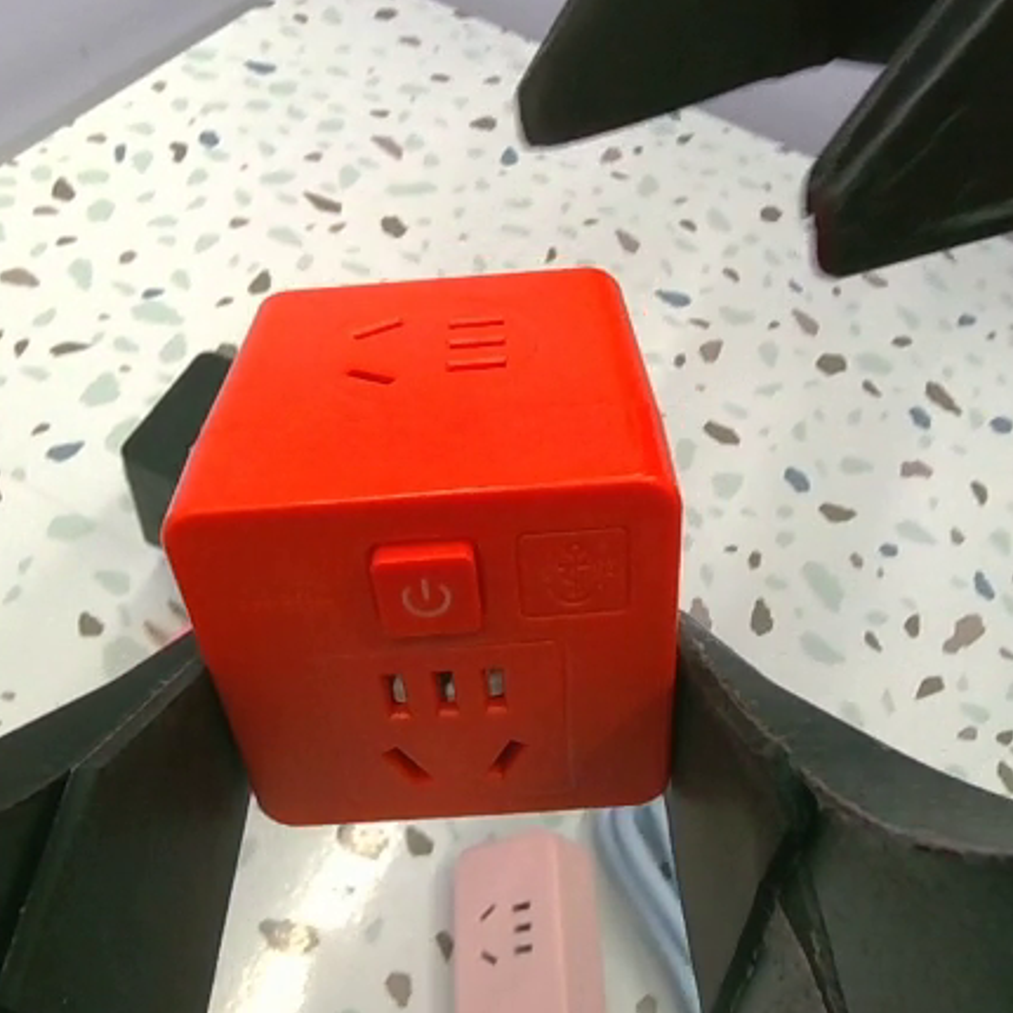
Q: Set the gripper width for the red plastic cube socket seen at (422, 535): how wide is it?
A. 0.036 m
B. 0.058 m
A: B.
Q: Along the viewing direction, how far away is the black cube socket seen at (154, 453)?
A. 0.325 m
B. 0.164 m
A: A.
